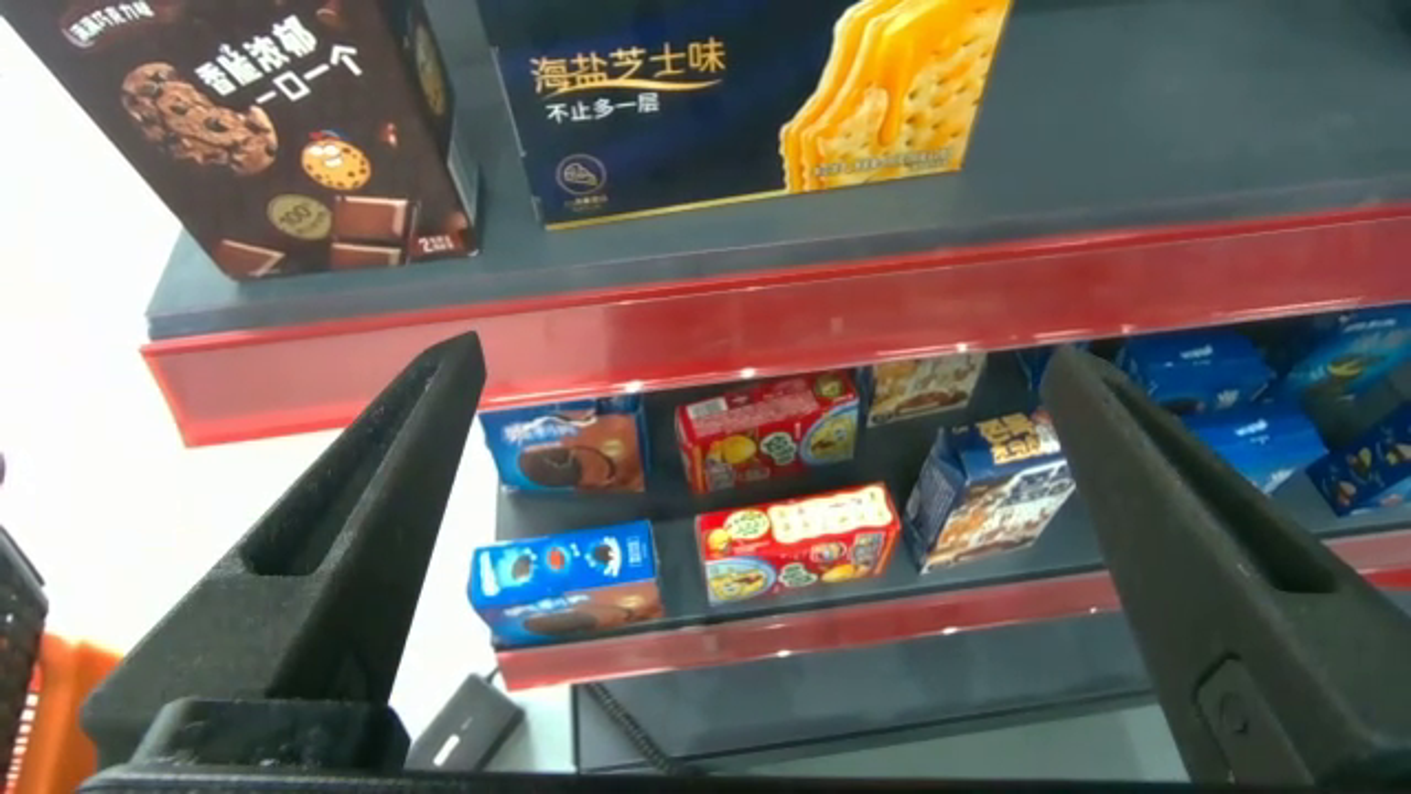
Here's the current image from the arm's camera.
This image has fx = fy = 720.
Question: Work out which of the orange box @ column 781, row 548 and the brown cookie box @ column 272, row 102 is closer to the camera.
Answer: the brown cookie box

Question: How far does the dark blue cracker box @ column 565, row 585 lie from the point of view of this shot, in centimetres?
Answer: 48.7 centimetres

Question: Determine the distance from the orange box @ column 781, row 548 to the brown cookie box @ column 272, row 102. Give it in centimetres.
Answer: 40.0 centimetres

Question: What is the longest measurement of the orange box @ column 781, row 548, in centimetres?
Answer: 14.0 centimetres

